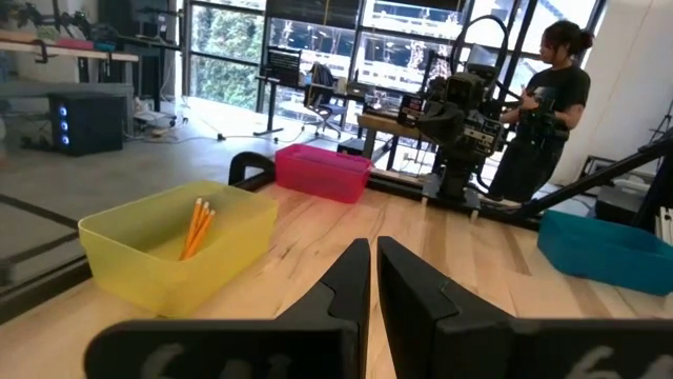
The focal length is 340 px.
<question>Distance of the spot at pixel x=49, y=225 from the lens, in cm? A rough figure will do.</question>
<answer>184 cm</answer>
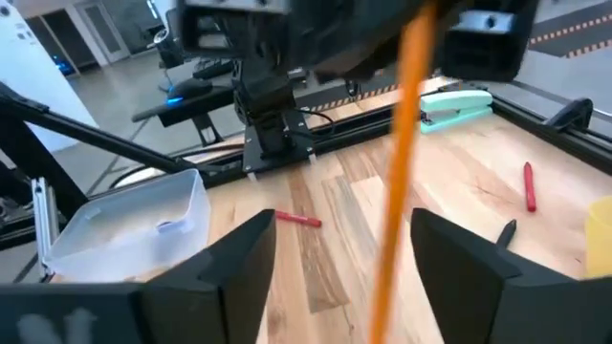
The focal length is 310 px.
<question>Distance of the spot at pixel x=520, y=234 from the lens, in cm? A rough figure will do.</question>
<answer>31 cm</answer>
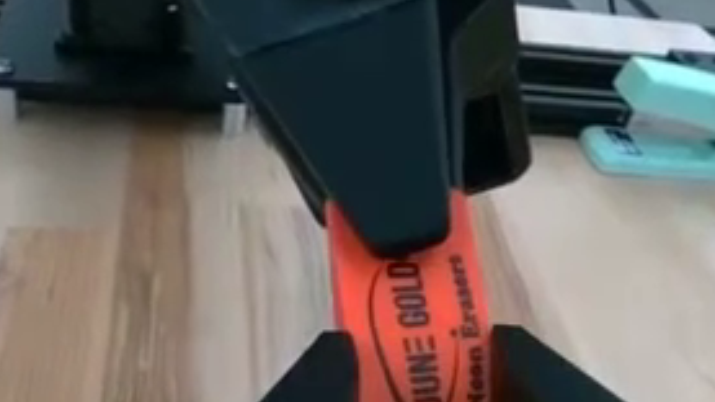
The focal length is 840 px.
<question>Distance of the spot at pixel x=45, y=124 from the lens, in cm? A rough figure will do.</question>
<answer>39 cm</answer>
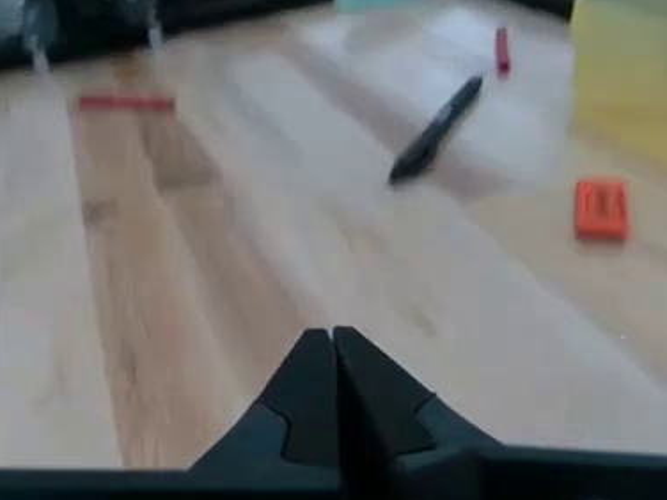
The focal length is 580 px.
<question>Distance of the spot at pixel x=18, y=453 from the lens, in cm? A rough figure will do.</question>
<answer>19 cm</answer>
